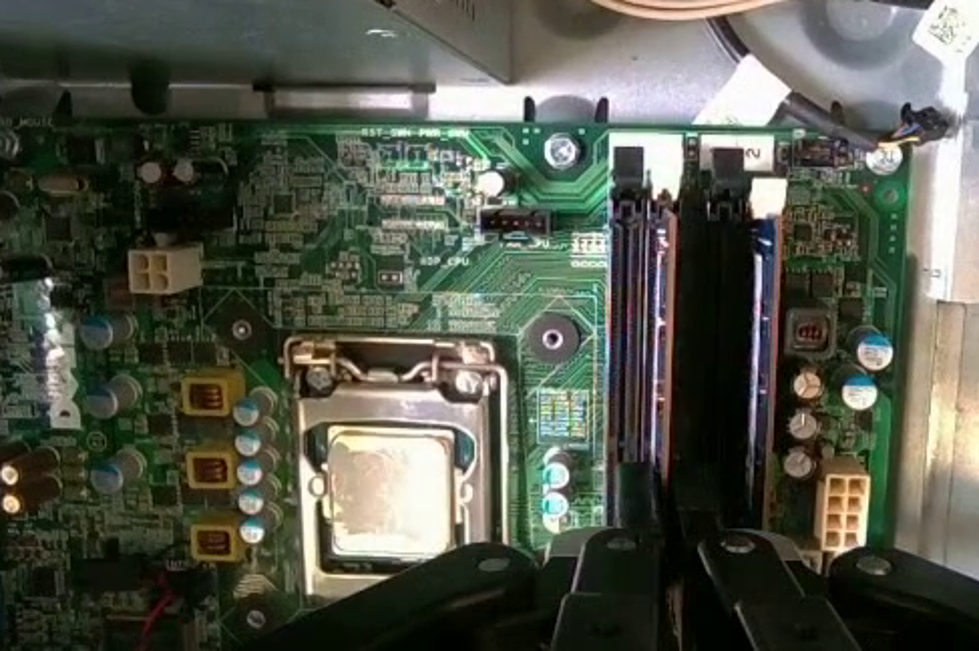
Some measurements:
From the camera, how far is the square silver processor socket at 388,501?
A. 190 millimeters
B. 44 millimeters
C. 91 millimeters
A
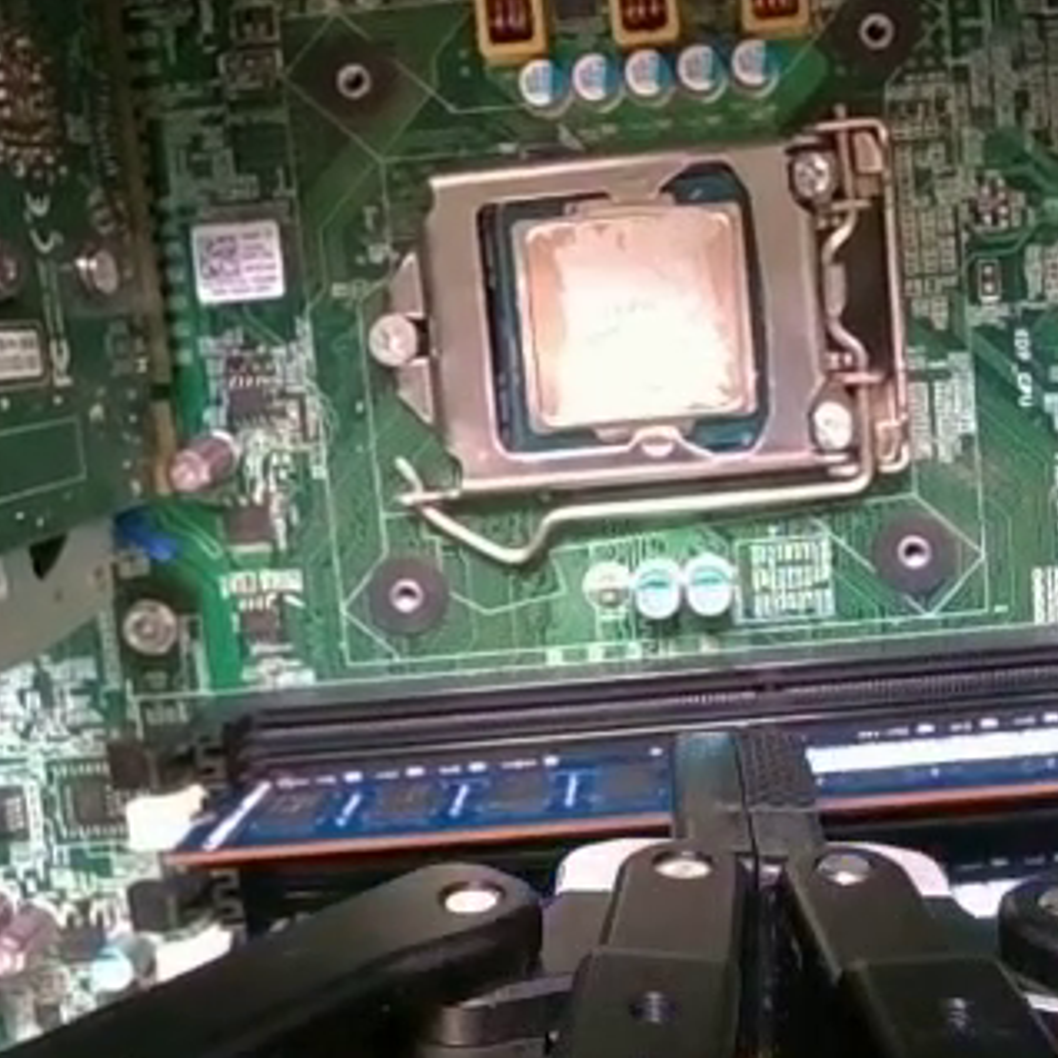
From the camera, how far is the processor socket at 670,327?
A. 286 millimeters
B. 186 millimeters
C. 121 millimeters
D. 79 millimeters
B
